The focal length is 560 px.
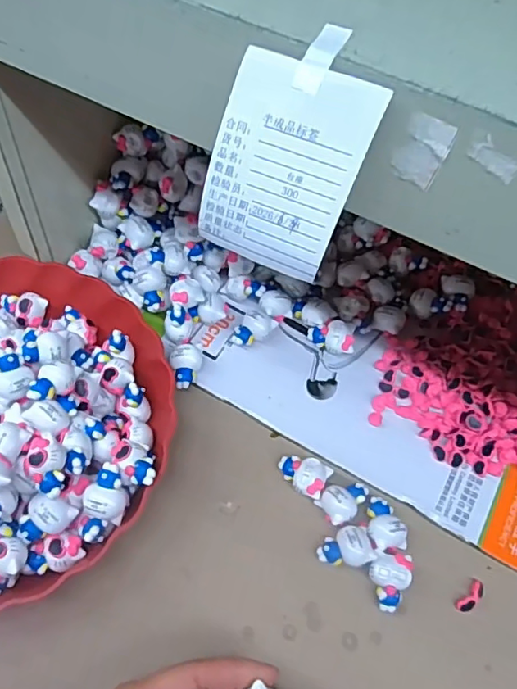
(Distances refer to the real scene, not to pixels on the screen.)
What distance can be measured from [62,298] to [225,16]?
0.279 metres

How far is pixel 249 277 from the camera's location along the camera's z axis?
1.483 feet

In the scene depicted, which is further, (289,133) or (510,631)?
(510,631)

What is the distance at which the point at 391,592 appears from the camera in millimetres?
357

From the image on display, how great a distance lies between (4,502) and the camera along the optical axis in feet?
1.049

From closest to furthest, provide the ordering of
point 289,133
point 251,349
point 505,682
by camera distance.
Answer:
1. point 289,133
2. point 505,682
3. point 251,349

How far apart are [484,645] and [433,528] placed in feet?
0.242

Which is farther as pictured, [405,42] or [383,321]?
[383,321]

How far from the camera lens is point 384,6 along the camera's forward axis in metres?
0.210

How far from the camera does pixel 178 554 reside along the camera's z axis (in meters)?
0.367

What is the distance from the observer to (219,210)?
0.708 ft

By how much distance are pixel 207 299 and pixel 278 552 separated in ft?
0.623

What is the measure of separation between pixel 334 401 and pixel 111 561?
19.2 centimetres

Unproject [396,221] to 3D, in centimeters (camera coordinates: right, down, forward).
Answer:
(5.4, -4.8, 22.6)

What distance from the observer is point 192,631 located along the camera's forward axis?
1.123ft

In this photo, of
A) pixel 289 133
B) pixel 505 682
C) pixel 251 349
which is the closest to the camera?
pixel 289 133

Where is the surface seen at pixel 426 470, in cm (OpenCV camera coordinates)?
(11.7, 8.9, 40.1)

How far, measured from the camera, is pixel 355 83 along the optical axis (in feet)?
0.620

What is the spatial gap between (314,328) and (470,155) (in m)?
0.256

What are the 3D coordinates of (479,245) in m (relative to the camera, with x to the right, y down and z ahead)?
(0.084, -0.038, 0.220)

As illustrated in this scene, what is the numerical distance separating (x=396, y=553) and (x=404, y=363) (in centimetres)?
14.3

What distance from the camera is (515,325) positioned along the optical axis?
0.465m

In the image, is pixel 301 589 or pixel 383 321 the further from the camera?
pixel 383 321
